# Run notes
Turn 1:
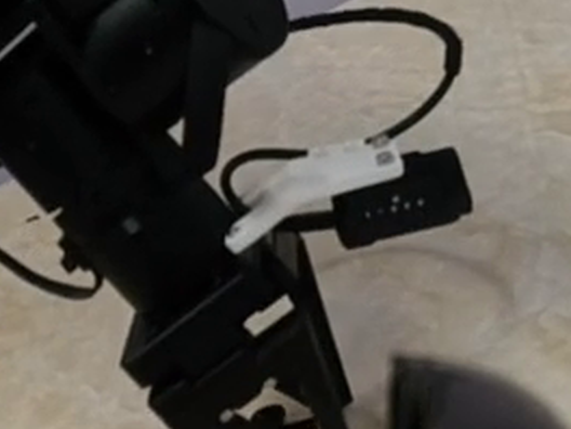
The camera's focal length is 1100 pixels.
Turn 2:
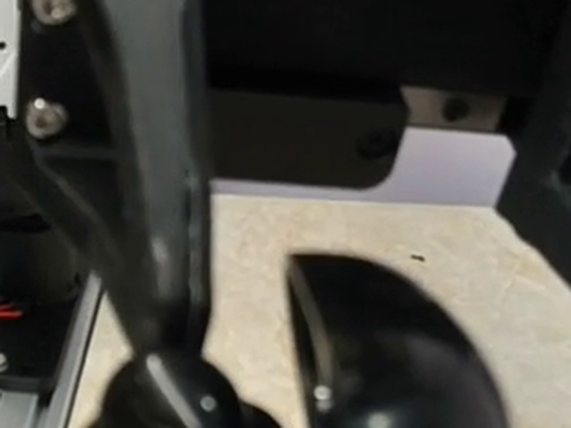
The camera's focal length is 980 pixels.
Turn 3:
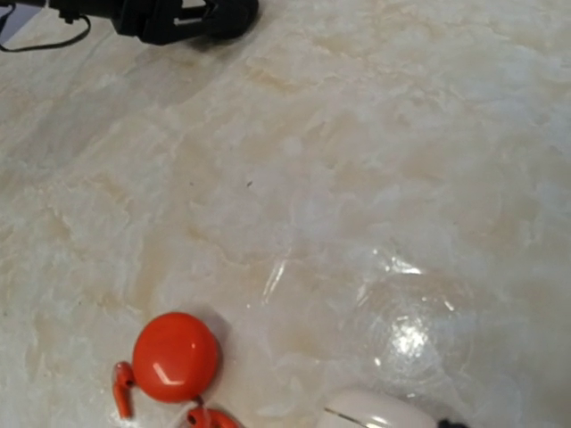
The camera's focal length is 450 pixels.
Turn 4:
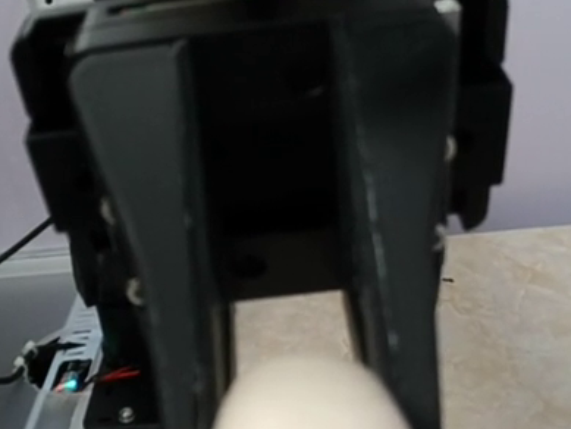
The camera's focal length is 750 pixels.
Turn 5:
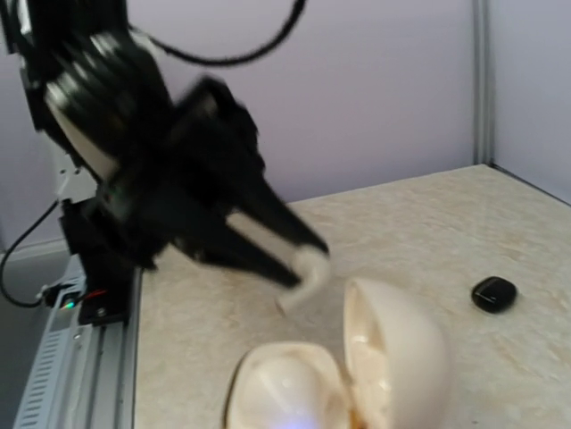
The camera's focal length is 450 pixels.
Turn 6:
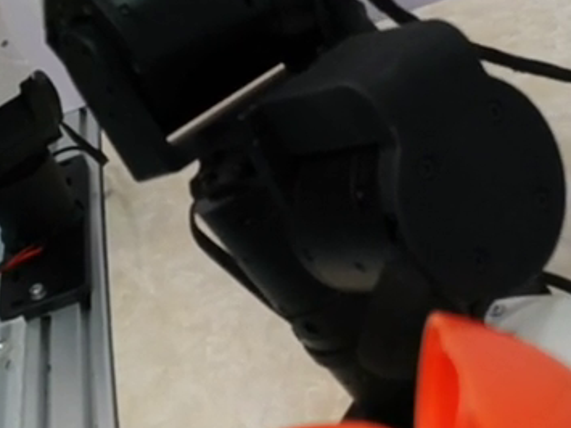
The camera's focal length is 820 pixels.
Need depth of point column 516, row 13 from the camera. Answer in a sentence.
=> The distance from the camera to point column 516, row 13 is 727 mm.
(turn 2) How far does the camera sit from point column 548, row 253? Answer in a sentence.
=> The camera sees point column 548, row 253 at a depth of 170 mm.
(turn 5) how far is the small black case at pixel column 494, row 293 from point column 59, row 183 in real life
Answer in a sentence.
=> Point column 59, row 183 and the small black case at pixel column 494, row 293 are 541 mm apart.
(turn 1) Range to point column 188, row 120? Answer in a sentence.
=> The range from the camera to point column 188, row 120 is 388 mm.
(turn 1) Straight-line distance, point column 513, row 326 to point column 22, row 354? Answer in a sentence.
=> Point column 22, row 354 lies at a distance from point column 513, row 326 of about 289 mm.
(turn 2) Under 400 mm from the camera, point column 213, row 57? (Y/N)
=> Y
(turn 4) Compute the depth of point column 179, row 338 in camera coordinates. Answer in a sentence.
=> Point column 179, row 338 lies at roughly 100 mm from the camera.
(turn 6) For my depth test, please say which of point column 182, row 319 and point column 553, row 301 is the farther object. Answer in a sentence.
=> Measured from the camera, the farther of point column 182, row 319 and point column 553, row 301 is point column 182, row 319.
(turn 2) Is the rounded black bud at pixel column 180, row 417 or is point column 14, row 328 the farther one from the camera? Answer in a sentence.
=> Given the rounded black bud at pixel column 180, row 417 and point column 14, row 328, the farther one from the lens is point column 14, row 328.
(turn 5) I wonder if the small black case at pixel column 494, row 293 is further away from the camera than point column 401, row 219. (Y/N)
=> N
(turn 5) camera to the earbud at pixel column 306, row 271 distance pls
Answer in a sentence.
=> The earbud at pixel column 306, row 271 appears at a camera distance of 195 mm.
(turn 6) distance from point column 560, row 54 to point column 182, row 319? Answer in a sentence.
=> Between point column 560, row 54 and point column 182, row 319, the distance is 376 mm.
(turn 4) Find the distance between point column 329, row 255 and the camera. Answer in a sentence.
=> Point column 329, row 255 is at a depth of 164 mm.
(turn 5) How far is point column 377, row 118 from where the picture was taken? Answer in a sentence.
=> In camera coordinates, point column 377, row 118 has a depth of 891 mm.
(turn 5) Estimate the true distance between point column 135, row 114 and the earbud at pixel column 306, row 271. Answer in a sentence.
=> Measured in 3D, the distance from point column 135, row 114 to the earbud at pixel column 306, row 271 is 95 mm.
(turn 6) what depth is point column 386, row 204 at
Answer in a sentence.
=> The depth at point column 386, row 204 is 192 mm.
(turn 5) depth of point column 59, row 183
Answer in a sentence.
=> The image puts point column 59, row 183 at a depth of 540 mm.
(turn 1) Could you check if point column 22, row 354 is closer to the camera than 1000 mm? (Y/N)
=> Y
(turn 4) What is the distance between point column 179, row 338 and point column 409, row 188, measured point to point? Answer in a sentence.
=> Point column 179, row 338 and point column 409, row 188 sit about 40 mm from each other.
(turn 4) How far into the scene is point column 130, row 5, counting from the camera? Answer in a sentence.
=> The depth of point column 130, row 5 is 147 mm.
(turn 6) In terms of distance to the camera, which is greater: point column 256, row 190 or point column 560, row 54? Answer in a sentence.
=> Of the pair point column 256, row 190 and point column 560, row 54, the one farther out is point column 560, row 54.
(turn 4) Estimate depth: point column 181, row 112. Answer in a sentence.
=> Point column 181, row 112 lies at roughly 119 mm from the camera.
